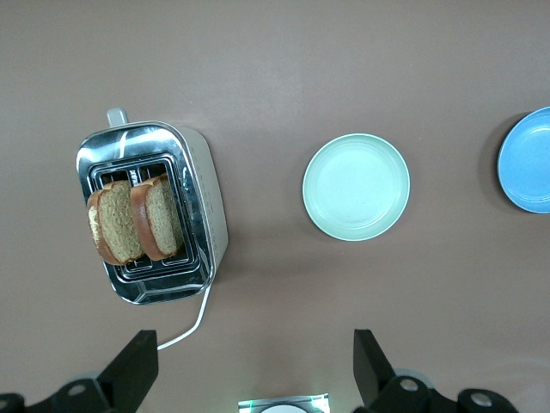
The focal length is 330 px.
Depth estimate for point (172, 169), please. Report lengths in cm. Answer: 43.8
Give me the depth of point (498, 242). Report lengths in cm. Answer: 66.0
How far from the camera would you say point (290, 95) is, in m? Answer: 0.596
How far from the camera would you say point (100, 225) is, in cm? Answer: 40.3
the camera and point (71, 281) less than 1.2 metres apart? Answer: Yes.
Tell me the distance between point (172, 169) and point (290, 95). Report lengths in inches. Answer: 10.8
